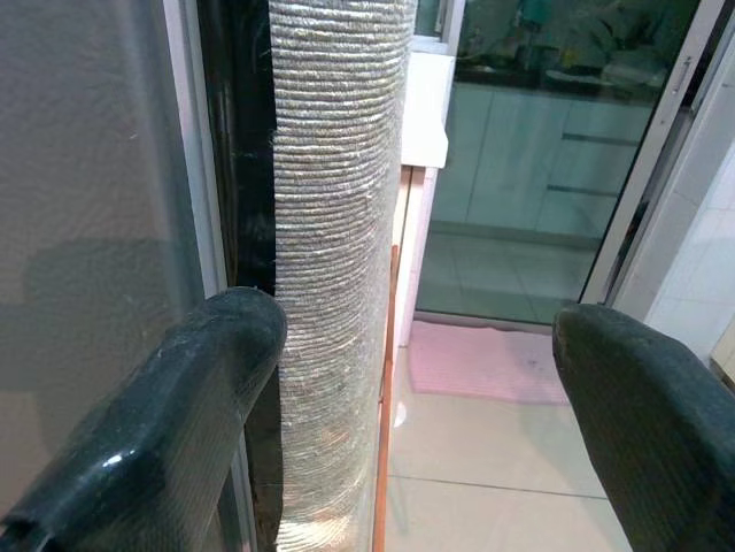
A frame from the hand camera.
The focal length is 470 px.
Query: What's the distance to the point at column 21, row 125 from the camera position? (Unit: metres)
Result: 0.099 metres
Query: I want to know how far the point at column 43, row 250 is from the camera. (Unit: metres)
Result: 0.115 metres
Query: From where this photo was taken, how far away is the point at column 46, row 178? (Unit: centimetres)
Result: 10.5 centimetres
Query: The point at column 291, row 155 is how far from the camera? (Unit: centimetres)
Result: 10.1 centimetres
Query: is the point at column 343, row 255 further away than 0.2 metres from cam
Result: no
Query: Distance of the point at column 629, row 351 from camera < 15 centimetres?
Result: yes
